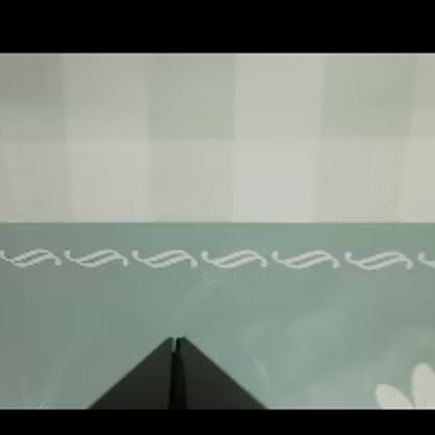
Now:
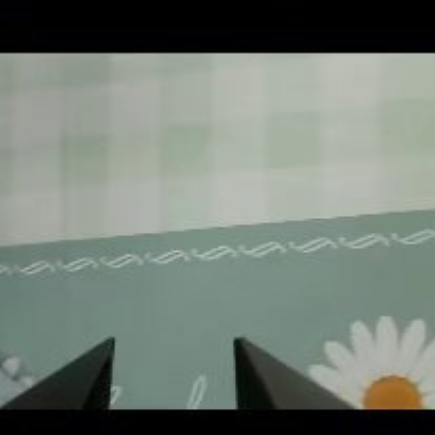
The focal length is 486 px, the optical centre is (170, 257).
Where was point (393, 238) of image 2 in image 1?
out of view
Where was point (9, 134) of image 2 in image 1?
out of view
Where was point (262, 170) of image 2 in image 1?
[321, 149]
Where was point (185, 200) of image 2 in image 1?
[200, 185]
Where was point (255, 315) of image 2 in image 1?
[283, 347]
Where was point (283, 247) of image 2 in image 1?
[334, 263]
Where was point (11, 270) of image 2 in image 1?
out of view
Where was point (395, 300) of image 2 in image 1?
out of view
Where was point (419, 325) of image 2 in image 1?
out of view
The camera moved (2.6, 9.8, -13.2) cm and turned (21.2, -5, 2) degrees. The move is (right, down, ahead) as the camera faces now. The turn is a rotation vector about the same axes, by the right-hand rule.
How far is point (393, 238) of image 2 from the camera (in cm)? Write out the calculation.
Same point in image 1: out of view, so can't triangulate
Depth ≈ 34.9 cm
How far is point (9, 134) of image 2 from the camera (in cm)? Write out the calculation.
Same point in image 1: out of view, so can't triangulate
Depth ≈ 40.1 cm
